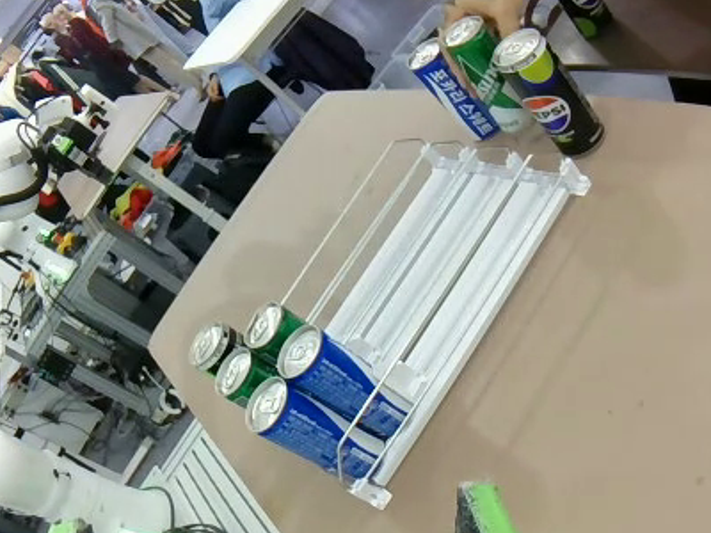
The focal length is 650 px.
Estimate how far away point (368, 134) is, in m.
0.967
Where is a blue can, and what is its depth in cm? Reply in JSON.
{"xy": [281, 414], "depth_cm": 52.9}
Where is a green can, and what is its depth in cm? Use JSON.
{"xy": [471, 41], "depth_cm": 62.6}
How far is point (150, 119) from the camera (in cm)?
233.0
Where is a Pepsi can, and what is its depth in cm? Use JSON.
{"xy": [527, 59], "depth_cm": 54.3}
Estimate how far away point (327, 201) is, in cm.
94.8
